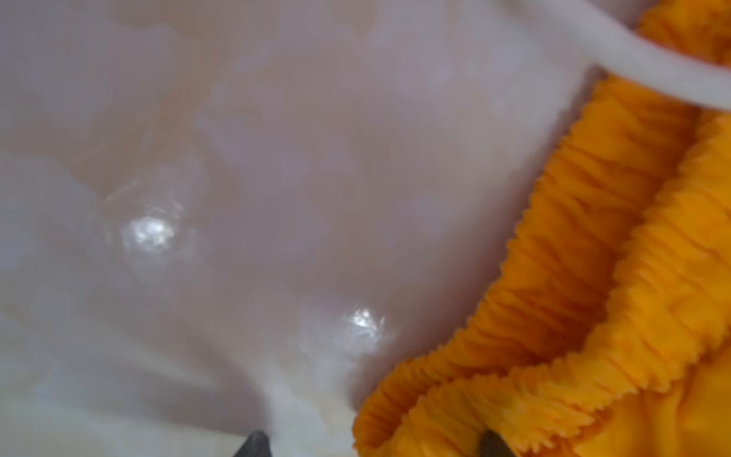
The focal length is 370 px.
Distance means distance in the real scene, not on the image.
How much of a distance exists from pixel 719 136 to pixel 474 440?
0.249ft

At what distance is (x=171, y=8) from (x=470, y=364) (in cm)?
8.9

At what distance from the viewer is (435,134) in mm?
76

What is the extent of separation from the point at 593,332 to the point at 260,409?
83 mm

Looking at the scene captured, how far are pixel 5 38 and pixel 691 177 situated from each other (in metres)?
0.118

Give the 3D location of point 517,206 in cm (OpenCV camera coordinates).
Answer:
(3.5, -0.5, 8.5)

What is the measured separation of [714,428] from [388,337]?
0.076m

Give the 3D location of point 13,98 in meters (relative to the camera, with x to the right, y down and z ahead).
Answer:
(-0.057, -0.020, 0.063)

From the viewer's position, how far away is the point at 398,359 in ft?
0.320

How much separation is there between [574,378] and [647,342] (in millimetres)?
16

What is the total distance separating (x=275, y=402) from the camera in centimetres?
9.6

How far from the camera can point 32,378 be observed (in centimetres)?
8.2

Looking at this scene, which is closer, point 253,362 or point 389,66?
point 389,66

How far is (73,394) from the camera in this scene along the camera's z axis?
85 mm

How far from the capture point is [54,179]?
68 mm

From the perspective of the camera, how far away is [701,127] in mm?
67

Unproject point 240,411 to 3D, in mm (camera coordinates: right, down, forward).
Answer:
(-32, 45, 95)

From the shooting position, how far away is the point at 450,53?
0.070 m

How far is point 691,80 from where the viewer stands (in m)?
0.064
